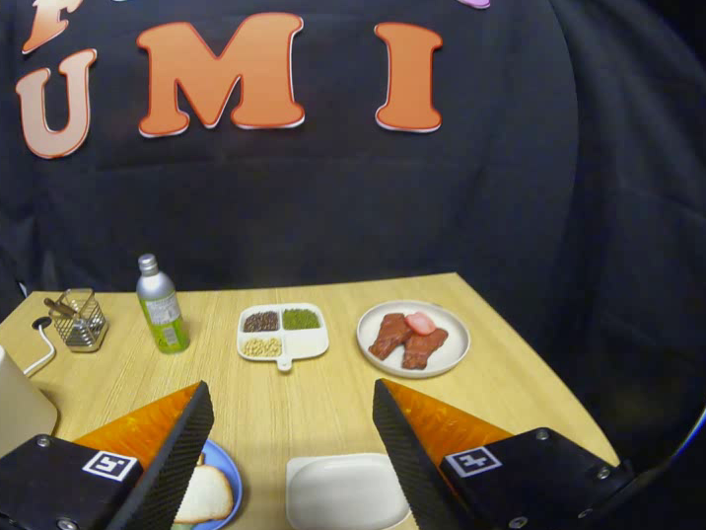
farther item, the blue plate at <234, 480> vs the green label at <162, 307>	The green label.
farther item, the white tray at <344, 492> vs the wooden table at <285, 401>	The wooden table.
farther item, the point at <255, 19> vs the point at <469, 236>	The point at <469, 236>.
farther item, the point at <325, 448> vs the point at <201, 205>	The point at <201, 205>.
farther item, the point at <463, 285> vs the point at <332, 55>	The point at <463, 285>.
